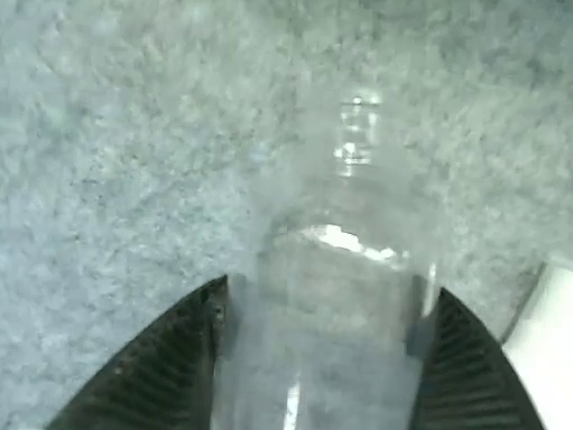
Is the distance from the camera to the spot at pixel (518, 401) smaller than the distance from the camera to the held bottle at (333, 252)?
Yep
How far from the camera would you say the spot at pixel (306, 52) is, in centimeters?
I'd say 12.1 centimeters.
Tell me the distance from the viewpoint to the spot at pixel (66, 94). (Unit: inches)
About 4.9 inches from the camera.
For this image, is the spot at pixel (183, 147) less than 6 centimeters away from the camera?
Nope
